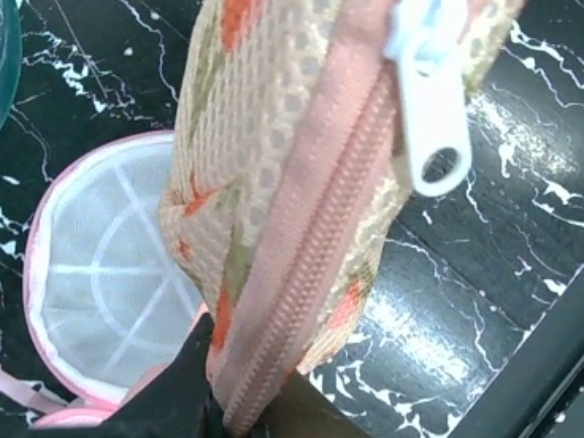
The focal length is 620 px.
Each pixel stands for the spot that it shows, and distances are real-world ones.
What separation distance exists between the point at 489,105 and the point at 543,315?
129mm

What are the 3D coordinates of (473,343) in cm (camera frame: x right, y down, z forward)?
(10.6, 7.3, 36.5)

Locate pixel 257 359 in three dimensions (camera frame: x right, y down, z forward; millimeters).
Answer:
(-5, 19, 81)

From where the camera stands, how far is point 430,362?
36.2 centimetres

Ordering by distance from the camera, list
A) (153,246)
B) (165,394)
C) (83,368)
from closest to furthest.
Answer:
(165,394) < (83,368) < (153,246)

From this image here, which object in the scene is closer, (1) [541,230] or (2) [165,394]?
(2) [165,394]

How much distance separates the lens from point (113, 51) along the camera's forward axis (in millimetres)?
364

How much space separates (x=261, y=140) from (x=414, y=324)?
30.4 cm

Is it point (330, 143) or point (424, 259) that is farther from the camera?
point (424, 259)

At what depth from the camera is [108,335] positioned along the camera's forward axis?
336mm

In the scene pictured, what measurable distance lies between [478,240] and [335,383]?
0.965 ft

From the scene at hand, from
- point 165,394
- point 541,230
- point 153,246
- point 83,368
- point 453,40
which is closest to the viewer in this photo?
point 453,40

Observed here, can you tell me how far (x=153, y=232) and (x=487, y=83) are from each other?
21.9 centimetres

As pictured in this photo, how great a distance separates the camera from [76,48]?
363 mm

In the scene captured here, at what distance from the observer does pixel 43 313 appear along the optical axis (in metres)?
0.32

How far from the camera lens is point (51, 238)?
12.87 inches

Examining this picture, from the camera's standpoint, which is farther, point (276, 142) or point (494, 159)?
point (494, 159)

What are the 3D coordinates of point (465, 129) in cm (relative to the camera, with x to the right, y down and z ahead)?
(1.9, -1.0, 7.1)

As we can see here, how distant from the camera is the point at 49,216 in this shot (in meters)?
0.32

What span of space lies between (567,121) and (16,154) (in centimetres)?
32.8

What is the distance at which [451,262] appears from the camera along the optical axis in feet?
1.21

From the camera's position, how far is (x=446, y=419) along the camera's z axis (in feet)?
1.18
